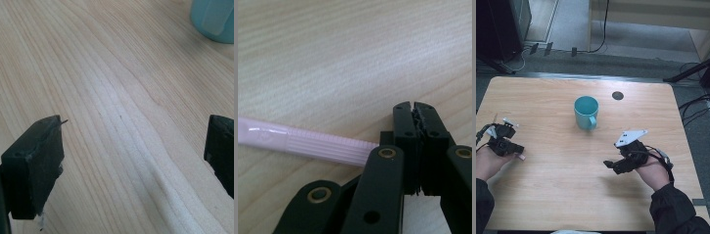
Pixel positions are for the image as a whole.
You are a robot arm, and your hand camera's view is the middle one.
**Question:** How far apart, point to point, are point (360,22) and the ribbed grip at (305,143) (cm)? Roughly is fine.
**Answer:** 7cm

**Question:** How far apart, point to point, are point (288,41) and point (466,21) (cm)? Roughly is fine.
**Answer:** 10cm

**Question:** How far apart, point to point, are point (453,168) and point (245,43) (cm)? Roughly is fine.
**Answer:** 11cm

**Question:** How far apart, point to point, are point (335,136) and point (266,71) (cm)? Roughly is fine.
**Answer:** 5cm

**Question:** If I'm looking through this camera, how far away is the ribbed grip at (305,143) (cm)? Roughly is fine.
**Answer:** 11cm

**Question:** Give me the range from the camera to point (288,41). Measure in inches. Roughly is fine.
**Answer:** 4in

